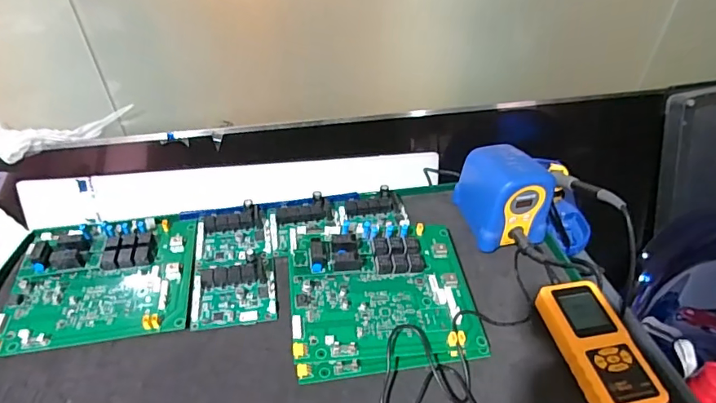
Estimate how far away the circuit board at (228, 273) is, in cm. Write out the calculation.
Edges: (247, 201), (246, 324)
Actual span ≈ 15.2 cm
Span in the image = √((247 - 246)² + (324 - 201)²) = 123 px
Focal length ≈ 470 px
Depth = focal length · actual span / span in the image = 470 · 15.2 / 123 = 58.1 cm
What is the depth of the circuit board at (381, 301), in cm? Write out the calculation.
Edges: (291, 322), (472, 295)
Actual span ≈ 21.0 cm
Span in the image = √((472 - 291)² + (322 - 295)²) = 183 px
Depth = focal length · actual span / span in the image = 470 · 21.0 / 183 = 53.9 cm
